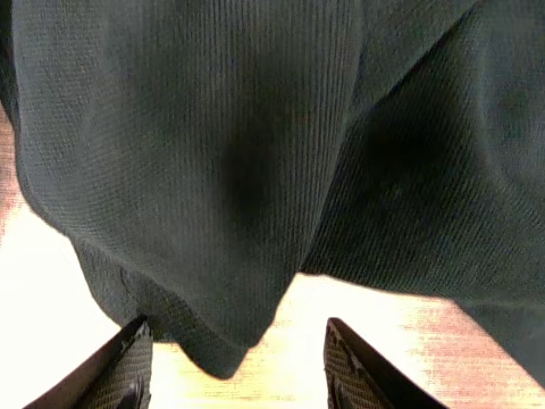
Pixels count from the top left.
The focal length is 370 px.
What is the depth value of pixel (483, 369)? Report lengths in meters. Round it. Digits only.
0.19
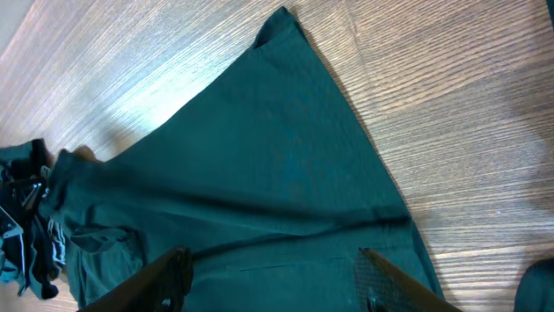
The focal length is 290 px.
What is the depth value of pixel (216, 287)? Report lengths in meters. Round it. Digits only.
0.36
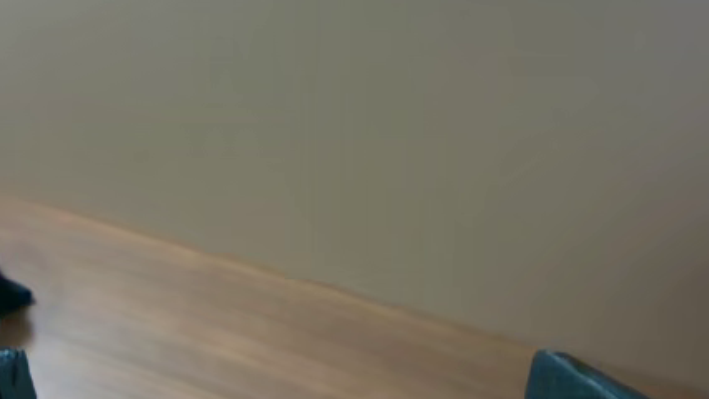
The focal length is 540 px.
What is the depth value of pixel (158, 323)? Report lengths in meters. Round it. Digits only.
0.64
